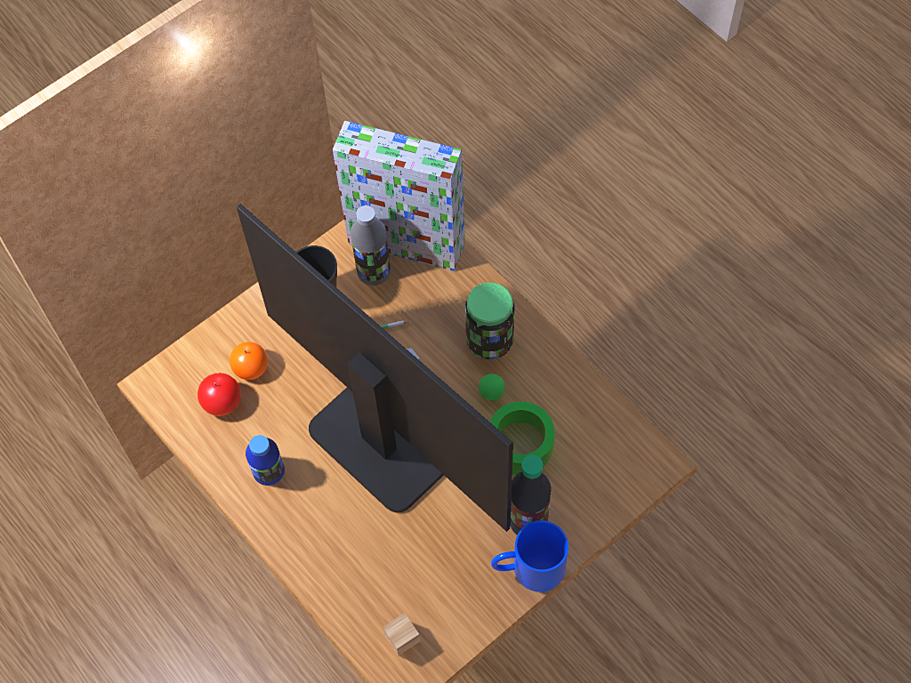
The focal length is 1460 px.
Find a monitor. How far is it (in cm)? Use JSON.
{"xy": [389, 391], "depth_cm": 212.7}
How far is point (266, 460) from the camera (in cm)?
223.3
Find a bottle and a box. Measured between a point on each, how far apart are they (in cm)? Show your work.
Bottle: pixel (370, 247), depth ≈ 235.5 cm
Box: pixel (404, 191), depth ≈ 229.5 cm
Gap in the image plane ≈ 10.2 cm
Depth gap = 235.5 − 229.5 = 6.0 cm
Distance = √(gap in the image plane² + depth gap²) = √(10.2² + 6.0²) = 11.8 cm
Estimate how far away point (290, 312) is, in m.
2.235
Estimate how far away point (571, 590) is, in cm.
310.2
